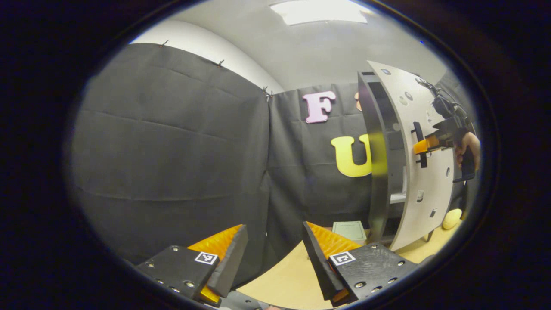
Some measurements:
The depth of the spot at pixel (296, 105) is 118.8 centimeters.
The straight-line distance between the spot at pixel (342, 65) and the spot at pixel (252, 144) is 241.0 centimeters.
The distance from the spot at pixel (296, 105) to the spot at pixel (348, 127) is 53.4 centimeters.
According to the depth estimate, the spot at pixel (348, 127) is 93.2 centimeters from the camera.
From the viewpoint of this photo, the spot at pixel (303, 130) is 109.7 centimeters away.
